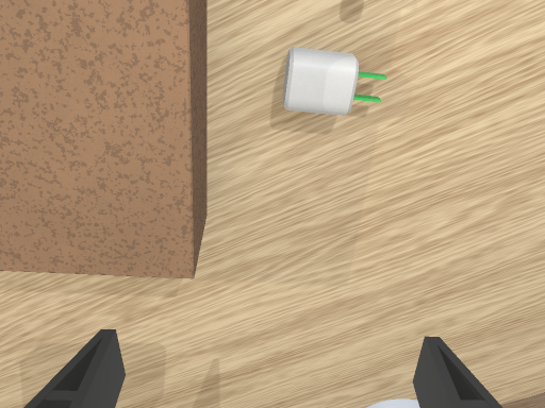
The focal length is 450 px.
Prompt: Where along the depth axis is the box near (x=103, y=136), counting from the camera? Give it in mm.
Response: The box near (x=103, y=136) sits about 201 mm away.

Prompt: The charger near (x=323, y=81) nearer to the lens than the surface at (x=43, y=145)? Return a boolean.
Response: False

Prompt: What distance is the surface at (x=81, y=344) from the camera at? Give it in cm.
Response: 36.0 cm, roughly.

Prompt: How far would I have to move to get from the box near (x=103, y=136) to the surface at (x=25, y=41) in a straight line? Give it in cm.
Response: About 4.7 cm.

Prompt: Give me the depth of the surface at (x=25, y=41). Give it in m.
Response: Approximately 0.181 m.

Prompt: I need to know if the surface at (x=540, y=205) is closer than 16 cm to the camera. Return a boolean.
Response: False

